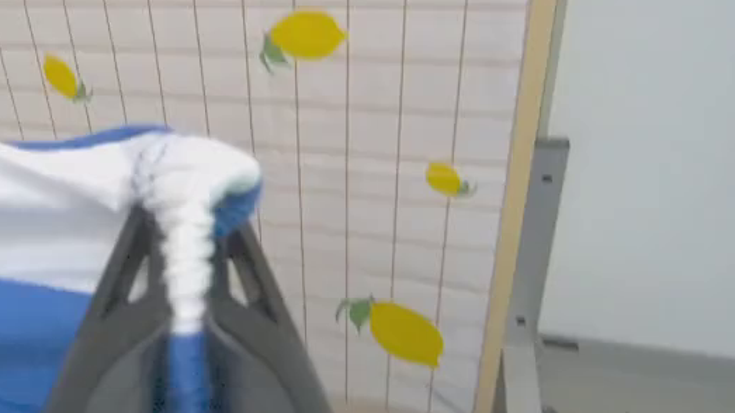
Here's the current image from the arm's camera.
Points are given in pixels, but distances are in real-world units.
The direct distance between the spot at pixel (713,128) and the spot at pixel (397,40) works out to 15in.
The segment joining the spot at pixel (418,217) and the spot at pixel (498,245) has a length of 3in.
Seen from the camera, the spot at pixel (397,40) lies at a depth of 25in.
